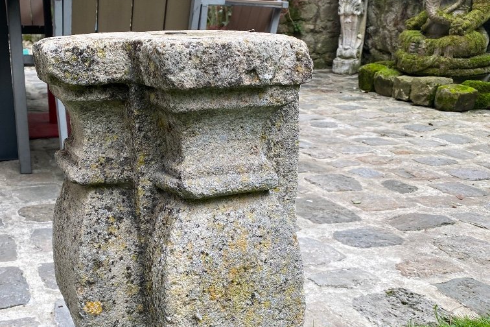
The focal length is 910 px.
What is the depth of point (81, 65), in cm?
155.8
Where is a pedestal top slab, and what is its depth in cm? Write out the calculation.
Pixel: (174, 59)
Edges: (34, 59), (310, 61)
Size in pixels = sqrt((310 - 34)^2 + (61 - 59)^2) = 276 px
Physical size ≈ 46.5 cm
Depth = focal length * physical size / size in pixels = 910 * 46.5 / 276 = 153.3 cm
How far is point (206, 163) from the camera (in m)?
1.571
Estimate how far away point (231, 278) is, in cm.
158.4
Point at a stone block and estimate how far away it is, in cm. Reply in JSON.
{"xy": [184, 252], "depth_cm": 156.3}
